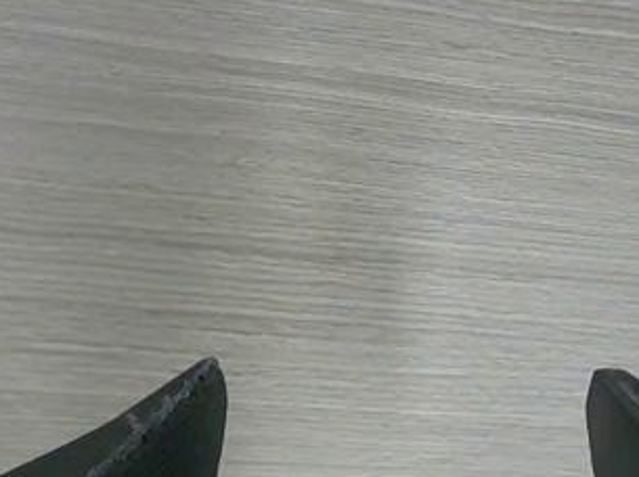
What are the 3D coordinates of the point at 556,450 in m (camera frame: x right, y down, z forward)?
(0.095, 0.086, 0.319)

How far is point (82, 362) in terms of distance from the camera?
0.313 meters

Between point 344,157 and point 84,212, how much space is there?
9.6 centimetres

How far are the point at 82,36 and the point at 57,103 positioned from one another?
0.025 metres

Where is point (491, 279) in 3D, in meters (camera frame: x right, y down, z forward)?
(0.067, 0.016, 0.316)

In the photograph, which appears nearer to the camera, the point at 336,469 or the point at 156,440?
the point at 156,440

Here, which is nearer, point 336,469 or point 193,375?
point 193,375

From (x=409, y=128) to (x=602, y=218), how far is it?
8.4 centimetres

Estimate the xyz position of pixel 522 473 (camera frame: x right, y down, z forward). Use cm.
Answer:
(8.1, 9.5, 31.8)

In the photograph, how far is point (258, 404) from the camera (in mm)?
315

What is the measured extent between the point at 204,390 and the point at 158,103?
0.633ft

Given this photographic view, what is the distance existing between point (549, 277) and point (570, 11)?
0.104m

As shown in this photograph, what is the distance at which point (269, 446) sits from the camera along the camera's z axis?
0.316 m

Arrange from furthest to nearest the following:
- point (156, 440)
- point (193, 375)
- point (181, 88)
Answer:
point (181, 88) → point (193, 375) → point (156, 440)

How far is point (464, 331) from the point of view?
31.6 centimetres

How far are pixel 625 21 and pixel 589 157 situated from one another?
5.5 centimetres

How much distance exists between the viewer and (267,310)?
31.4 centimetres

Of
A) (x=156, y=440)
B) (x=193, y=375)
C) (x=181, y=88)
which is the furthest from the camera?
(x=181, y=88)

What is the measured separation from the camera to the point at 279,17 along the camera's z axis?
0.311 m

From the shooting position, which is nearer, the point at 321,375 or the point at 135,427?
the point at 135,427

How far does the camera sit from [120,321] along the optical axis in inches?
12.30

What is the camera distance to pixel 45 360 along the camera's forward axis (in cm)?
31.2

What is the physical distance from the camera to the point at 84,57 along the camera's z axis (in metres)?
0.309
